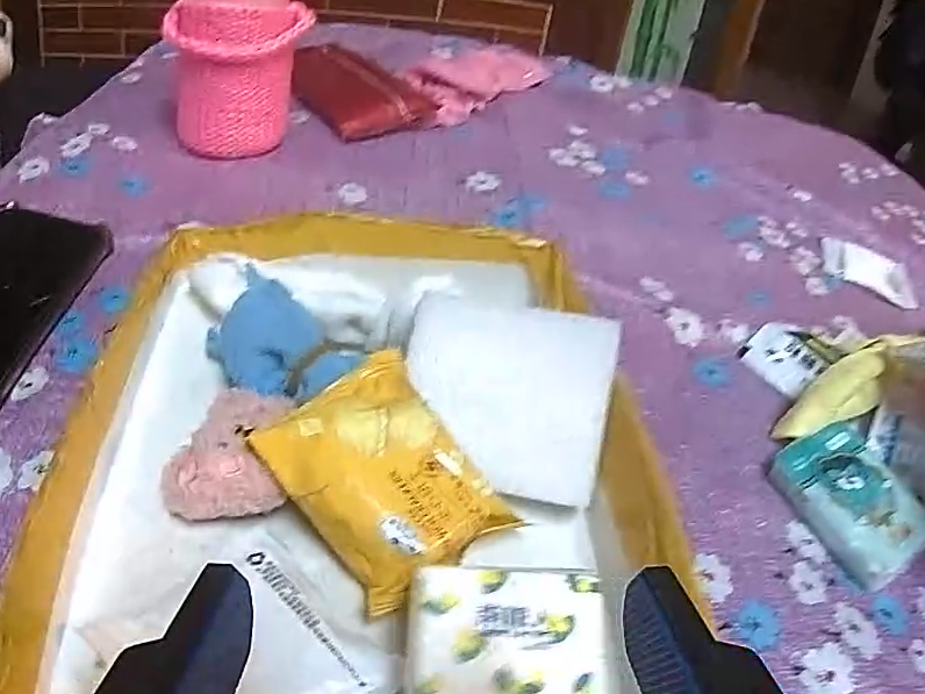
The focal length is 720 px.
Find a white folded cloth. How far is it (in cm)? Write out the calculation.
Location: (517, 400)
Endpoints: (410, 382), (607, 417)
Size in the image = √((607 − 410)² + (417 − 382)²) = 200 px
Physical size ≈ 7.1 cm
Depth = focal length × physical size / size in the image = 720 × 7.1 / 200 = 25.6 cm
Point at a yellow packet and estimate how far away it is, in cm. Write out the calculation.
Location: (379, 469)
Endpoints: (313, 528), (447, 431)
Size in the image = √((447 − 313)² + (528 − 431)²) = 165 px
Physical size ≈ 5.4 cm
Depth = focal length × physical size / size in the image = 720 × 5.4 / 165 = 23.6 cm
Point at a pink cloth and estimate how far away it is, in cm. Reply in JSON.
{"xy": [473, 81], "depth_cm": 54.8}
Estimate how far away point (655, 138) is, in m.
0.589
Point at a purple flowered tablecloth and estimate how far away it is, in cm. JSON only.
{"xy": [565, 192], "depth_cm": 47.4}
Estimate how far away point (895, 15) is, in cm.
244.4
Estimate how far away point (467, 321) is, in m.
0.268
